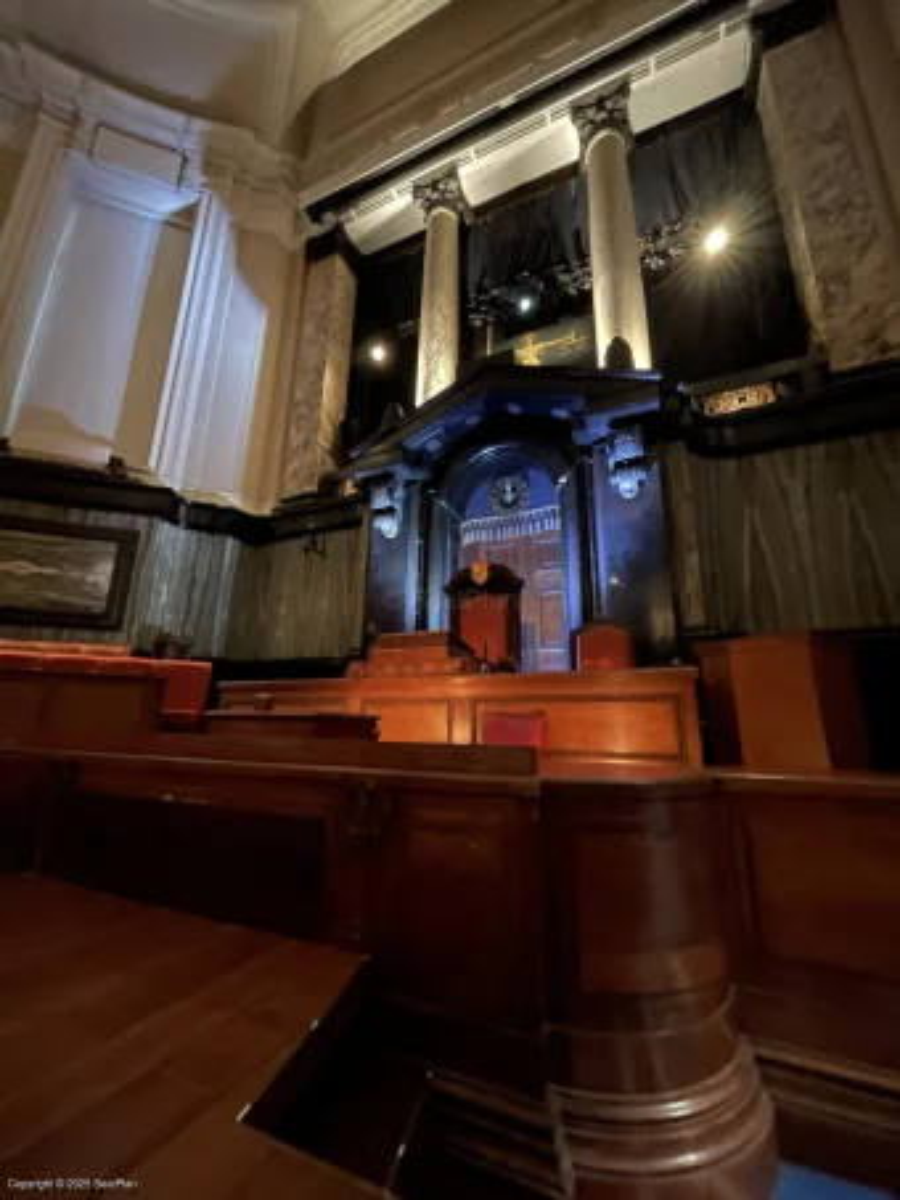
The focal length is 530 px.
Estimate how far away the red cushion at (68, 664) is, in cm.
311.2
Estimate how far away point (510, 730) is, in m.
3.113
